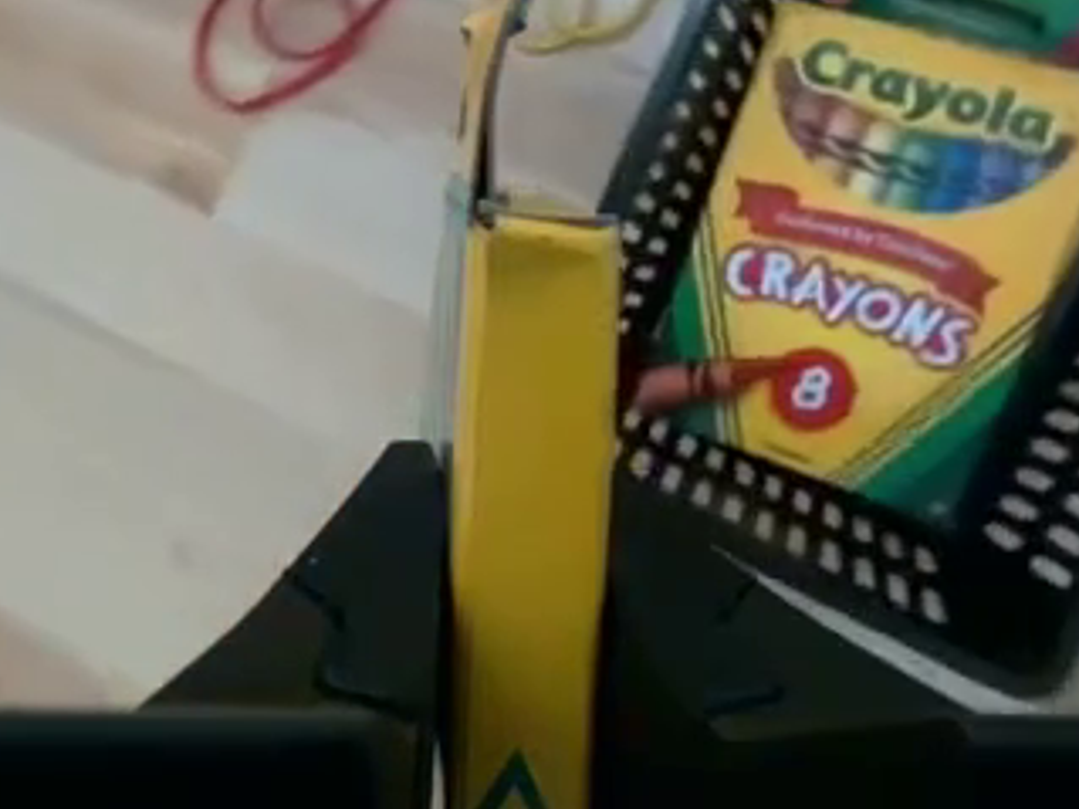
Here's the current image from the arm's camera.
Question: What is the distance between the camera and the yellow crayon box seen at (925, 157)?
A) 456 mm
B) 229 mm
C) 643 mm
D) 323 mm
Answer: B)

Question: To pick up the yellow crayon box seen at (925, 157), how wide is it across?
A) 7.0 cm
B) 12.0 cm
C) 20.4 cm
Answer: A)

